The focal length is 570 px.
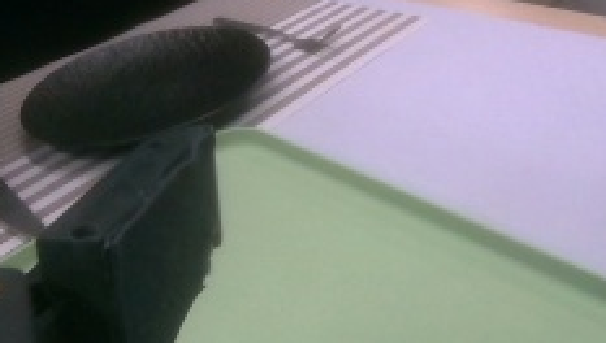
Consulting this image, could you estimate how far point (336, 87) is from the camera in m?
0.483

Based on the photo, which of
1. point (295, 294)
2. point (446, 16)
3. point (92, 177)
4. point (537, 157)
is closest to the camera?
point (295, 294)

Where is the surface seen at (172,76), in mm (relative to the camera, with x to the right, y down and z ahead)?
(-119, -89, 536)

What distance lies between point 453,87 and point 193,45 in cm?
26.3

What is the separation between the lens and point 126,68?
0.556 m

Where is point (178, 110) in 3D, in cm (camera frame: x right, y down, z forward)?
(-10.1, -5.1, 48.0)

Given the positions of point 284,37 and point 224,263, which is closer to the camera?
point 224,263

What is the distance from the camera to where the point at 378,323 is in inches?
11.19

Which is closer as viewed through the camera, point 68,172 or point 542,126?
point 542,126

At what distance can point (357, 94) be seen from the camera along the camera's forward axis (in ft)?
1.533

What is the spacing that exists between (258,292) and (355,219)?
0.238 ft

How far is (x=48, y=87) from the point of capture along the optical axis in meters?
0.523

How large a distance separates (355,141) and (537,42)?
0.716ft

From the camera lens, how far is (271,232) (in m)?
0.348

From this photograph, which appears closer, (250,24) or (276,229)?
(276,229)

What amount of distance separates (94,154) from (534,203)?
0.323m

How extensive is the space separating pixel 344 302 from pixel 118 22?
1.864 feet

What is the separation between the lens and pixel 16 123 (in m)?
0.515

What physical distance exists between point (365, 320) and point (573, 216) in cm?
14.0

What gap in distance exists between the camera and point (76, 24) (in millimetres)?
703

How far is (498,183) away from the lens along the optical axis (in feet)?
1.160

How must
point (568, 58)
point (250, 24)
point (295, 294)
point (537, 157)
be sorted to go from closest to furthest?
point (295, 294), point (537, 157), point (568, 58), point (250, 24)

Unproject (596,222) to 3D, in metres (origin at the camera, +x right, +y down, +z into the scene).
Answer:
(0.170, 0.030, 0.312)
